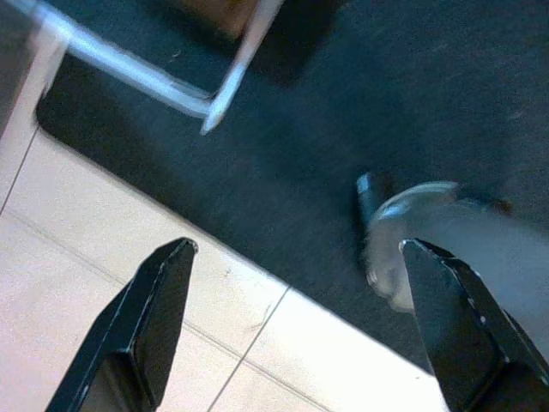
Looking through the camera, the spot at (274, 328) is about 27 inches away.
The camera sees the spot at (420, 260) at a depth of 4 inches.
For the spot at (521, 95) versus the spot at (245, 362), the deeper object is the spot at (245, 362).
Measured in 3D, the distance from the spot at (521, 95) to the light metal bar at pixel (129, 69) is 26 inches.
The distance from the spot at (45, 133) to the spot at (395, 371) is 32 inches.
The z-distance from the camera to the light metal bar at pixel (129, 69) is 24 inches.
The segment joining the spot at (179, 61) and the spot at (245, 362) has a length of 23 inches.
